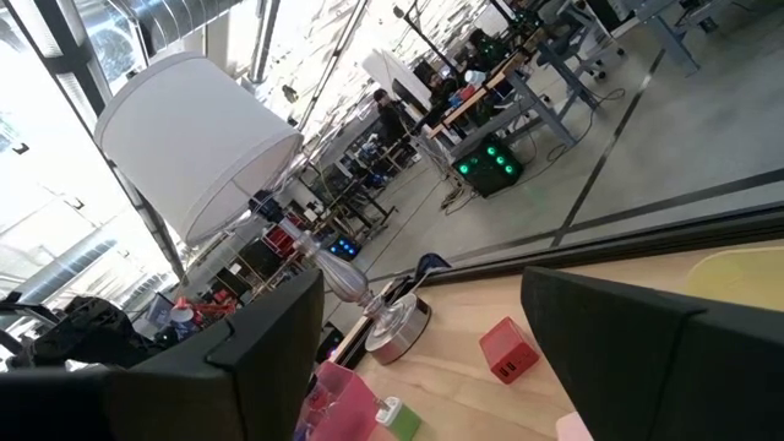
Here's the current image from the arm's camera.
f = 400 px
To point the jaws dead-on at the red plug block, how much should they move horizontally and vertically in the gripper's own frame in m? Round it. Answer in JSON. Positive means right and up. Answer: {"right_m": 0.11, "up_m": -0.21}
